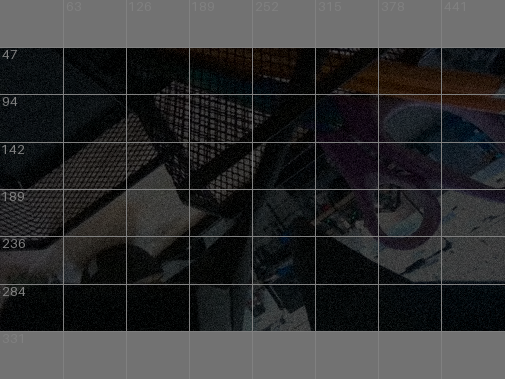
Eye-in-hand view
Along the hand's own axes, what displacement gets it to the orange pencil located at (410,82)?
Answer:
Right: 5.4 cm / up: 5.9 cm / forward: 1.6 cm.
